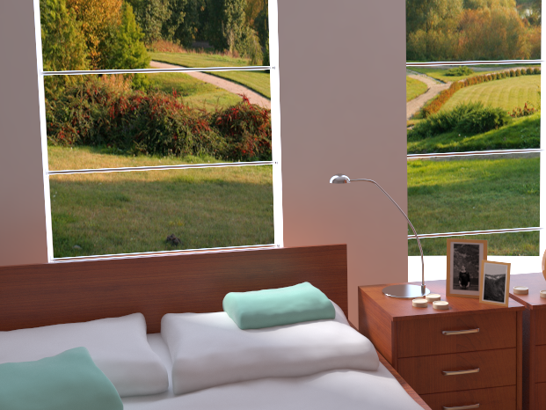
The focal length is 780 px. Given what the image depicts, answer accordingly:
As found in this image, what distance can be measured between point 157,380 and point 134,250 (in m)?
2.92

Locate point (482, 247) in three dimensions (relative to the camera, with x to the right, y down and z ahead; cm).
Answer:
(69, 14, 260)

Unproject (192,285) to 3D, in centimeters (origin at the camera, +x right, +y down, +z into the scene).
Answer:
(-29, 28, 277)

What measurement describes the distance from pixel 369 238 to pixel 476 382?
783 mm

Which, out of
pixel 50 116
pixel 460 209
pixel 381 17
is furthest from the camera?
pixel 460 209

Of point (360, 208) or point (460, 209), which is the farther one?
point (460, 209)

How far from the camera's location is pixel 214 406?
2.09 metres

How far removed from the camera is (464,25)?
4954mm

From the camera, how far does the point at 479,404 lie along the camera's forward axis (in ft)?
8.32

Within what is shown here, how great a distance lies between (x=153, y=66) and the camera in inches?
193

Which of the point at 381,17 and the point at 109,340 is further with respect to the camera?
the point at 381,17

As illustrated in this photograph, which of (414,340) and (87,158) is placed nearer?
(414,340)

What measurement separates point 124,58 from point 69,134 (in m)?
0.59

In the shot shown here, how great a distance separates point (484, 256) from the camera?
2.60 metres

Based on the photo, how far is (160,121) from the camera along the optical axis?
4971 millimetres

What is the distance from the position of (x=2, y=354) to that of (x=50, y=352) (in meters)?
0.14

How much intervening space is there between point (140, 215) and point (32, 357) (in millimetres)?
2780

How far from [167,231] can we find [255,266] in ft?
7.78

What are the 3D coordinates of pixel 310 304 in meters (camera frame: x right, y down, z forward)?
(0.12, 0.32, 2.50)

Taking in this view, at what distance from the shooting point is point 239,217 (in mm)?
5155

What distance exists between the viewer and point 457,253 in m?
2.63

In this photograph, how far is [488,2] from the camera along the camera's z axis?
4.92 meters

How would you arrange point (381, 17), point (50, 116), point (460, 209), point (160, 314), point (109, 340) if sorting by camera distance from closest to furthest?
point (109, 340)
point (160, 314)
point (381, 17)
point (50, 116)
point (460, 209)
